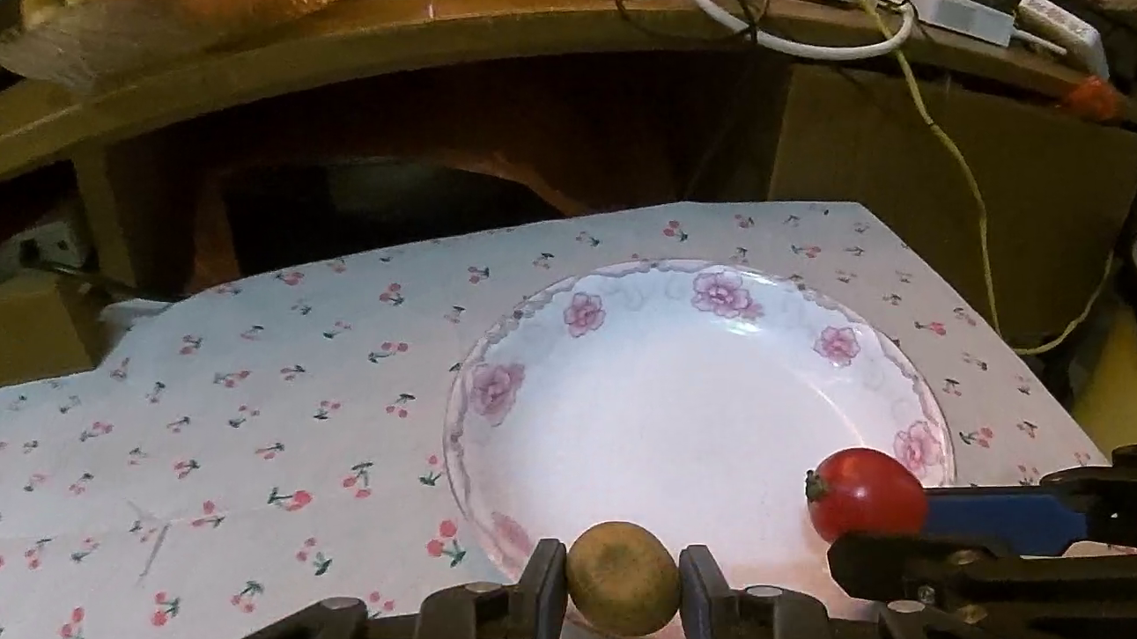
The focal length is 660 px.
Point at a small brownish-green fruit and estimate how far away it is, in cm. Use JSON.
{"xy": [623, 578], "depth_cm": 13.3}
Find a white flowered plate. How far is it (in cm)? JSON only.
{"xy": [882, 358], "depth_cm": 25.3}
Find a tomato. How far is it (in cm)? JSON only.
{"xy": [864, 496], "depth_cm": 16.3}
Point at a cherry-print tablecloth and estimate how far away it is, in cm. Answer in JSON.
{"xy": [223, 429], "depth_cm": 24.5}
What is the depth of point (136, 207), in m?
0.279
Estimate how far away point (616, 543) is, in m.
0.138
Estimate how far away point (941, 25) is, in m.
0.441
